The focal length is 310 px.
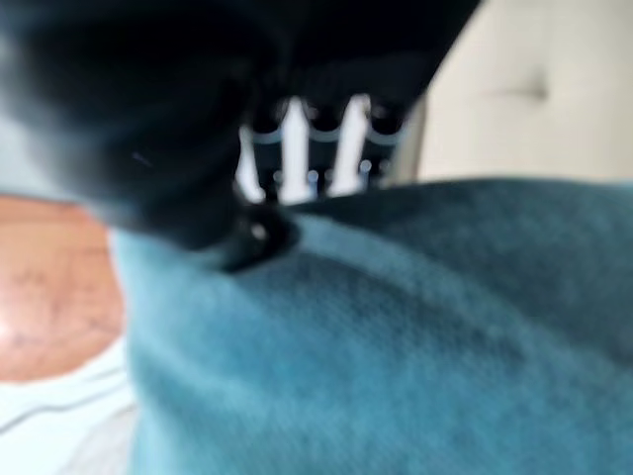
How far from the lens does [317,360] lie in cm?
7.4

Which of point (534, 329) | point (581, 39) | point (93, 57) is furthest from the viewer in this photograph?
point (581, 39)

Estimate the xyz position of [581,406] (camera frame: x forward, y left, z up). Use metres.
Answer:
(0.069, -0.063, -0.034)

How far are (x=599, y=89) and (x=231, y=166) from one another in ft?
1.885

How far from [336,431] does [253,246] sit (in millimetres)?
49

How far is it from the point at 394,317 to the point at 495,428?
3.1 cm

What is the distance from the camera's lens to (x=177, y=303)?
84 mm

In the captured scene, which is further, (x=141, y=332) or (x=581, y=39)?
(x=581, y=39)

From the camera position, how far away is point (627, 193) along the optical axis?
0.093 metres

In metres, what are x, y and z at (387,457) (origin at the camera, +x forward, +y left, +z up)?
(0.070, -0.019, -0.046)

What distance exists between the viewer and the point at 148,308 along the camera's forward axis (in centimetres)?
8.9

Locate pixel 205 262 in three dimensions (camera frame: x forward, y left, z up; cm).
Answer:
(8.3, 2.6, -0.3)

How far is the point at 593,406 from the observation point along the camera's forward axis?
0.069 meters

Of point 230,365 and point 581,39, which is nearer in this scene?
point 230,365

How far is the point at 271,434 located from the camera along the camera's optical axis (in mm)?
75

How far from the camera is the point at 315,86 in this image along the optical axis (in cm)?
7.2

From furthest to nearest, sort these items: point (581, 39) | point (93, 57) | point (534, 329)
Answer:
point (581, 39) > point (534, 329) > point (93, 57)

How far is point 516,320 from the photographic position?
7.0 cm

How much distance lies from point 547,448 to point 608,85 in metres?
0.556

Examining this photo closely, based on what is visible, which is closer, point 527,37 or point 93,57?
point 93,57

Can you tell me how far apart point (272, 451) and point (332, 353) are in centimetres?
2.8

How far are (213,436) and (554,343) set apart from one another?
84 millimetres

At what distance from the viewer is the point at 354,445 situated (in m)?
0.071
